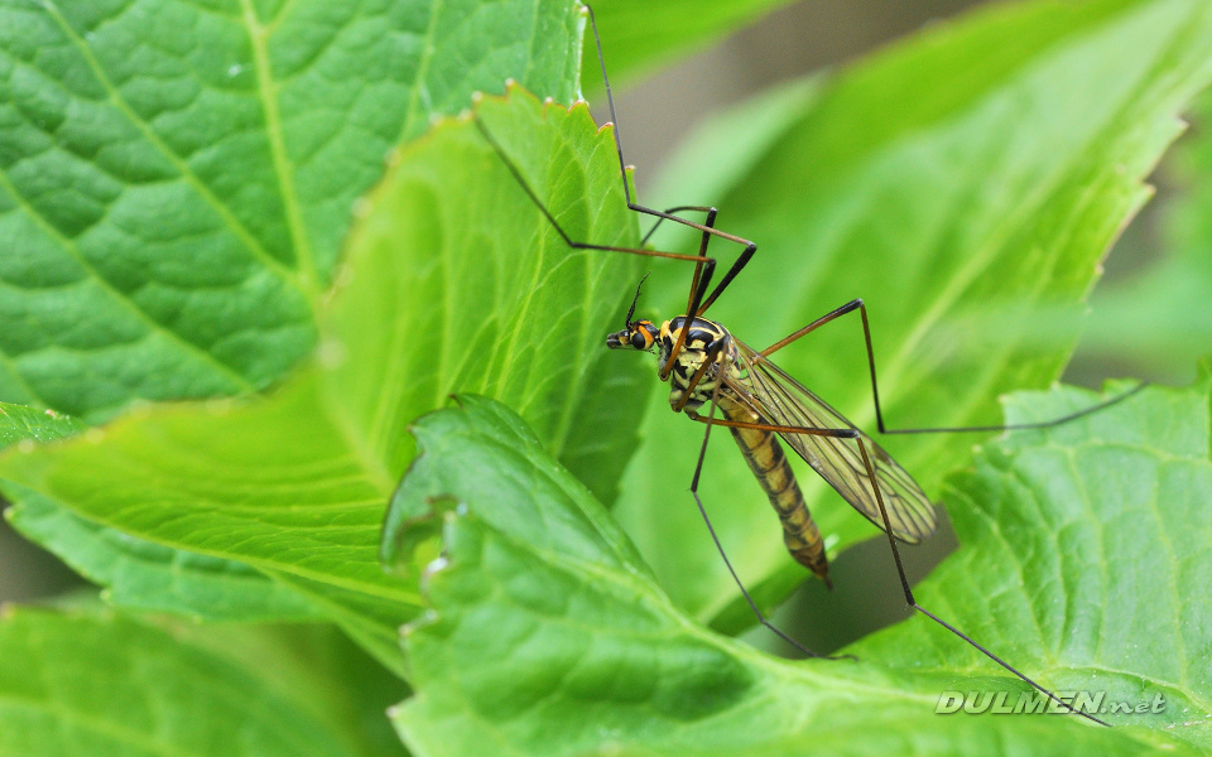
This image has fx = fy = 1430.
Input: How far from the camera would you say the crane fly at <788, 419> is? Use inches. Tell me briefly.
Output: The z-distance from the camera to the crane fly at <788, 419> is 3.1 inches.
